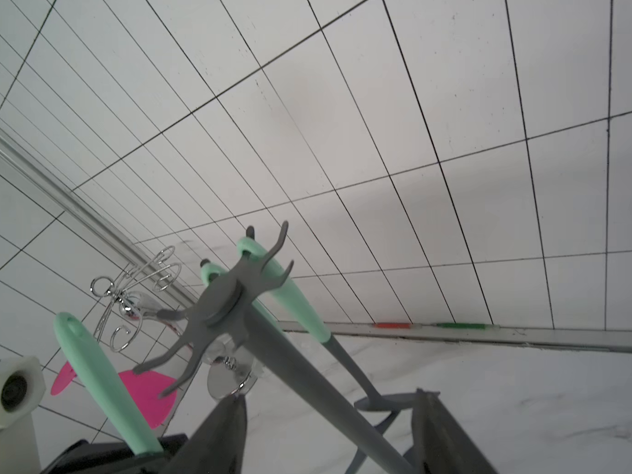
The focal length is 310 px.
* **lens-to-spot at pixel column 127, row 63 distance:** 38.1 centimetres
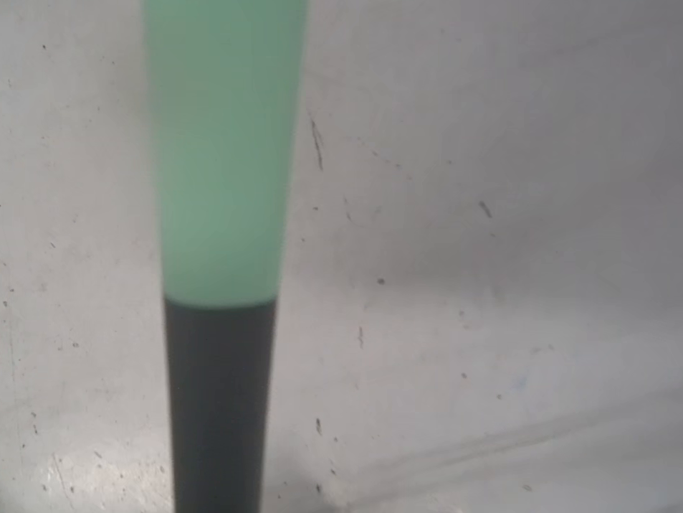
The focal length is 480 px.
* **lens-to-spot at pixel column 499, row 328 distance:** 16.1 centimetres
